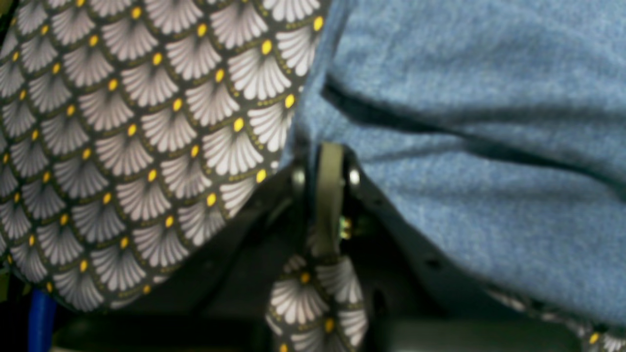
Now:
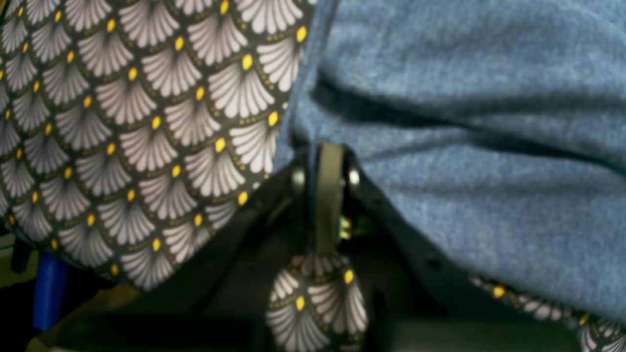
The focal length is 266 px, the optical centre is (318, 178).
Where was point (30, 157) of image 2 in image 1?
[28, 202]
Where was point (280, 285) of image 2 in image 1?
hidden
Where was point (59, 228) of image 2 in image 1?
[54, 272]
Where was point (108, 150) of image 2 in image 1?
[104, 199]
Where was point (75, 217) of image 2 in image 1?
[69, 263]
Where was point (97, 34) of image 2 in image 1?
[98, 90]
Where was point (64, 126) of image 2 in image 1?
[62, 174]
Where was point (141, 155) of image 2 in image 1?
[136, 204]
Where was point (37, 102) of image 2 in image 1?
[37, 151]
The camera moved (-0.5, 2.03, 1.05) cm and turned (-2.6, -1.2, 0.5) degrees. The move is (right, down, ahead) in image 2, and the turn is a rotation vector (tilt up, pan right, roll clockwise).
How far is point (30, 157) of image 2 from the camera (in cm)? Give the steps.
Match in image 1: (28, 202)
Lens distortion: too large to triangulate
Depth by eye ≈ 14.5 cm
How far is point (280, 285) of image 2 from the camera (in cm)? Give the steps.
Match in image 1: hidden, so can't triangulate
Depth by eye ≈ 12.5 cm
